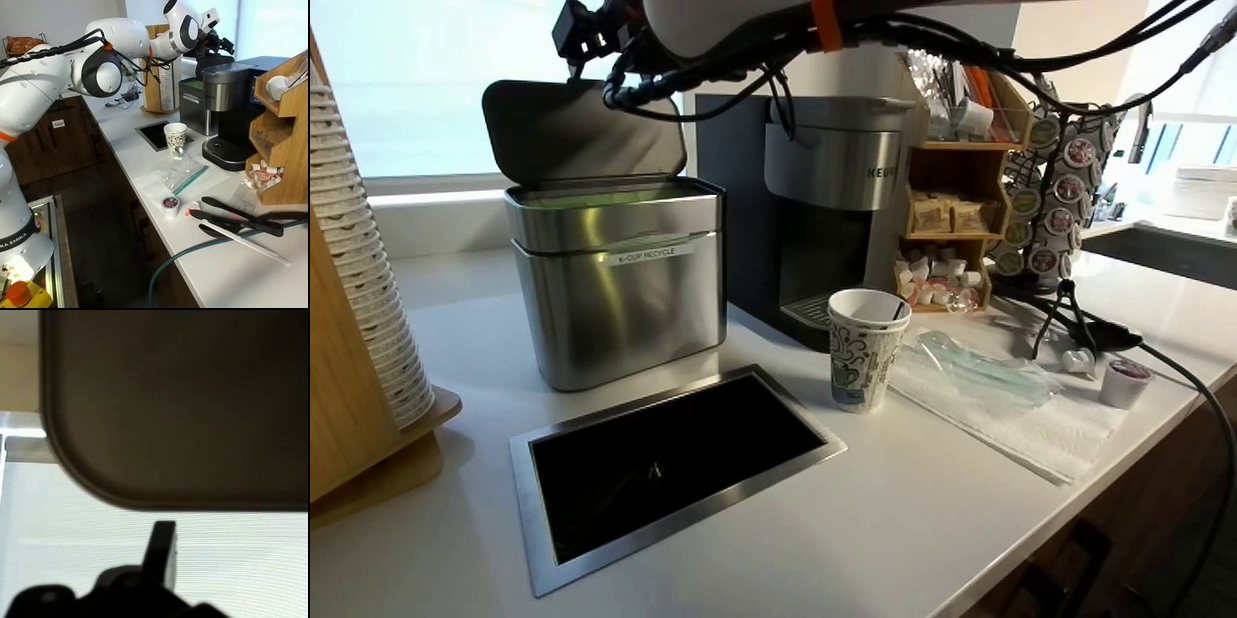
distance from the surface at column 42, row 591 to the surface at column 88, row 492? Measure in cm.
Answer: Approx. 3.6 centimetres
How far is the surface at column 213, row 505 from me, looking through this camera? Measure in cm.
Answer: Approx. 13.1 centimetres
Find the distance between the surface at column 277, row 382 and the camera. Measure in cm.
Answer: Approx. 12.9 centimetres
depth from camera for the surface at column 273, row 355
Measure in cm.
Answer: Approx. 12.9 centimetres
What's the camera depth reading for the surface at column 88, row 492? Measure in cm.
Answer: Approx. 13.7 centimetres
What's the depth to the surface at column 69, row 449? Measure in cm.
Answer: Approx. 13.7 centimetres
How much more depth does the surface at column 213, row 469 have than the surface at column 42, row 591? Measure in cm.
Answer: Approx. 2.2 centimetres
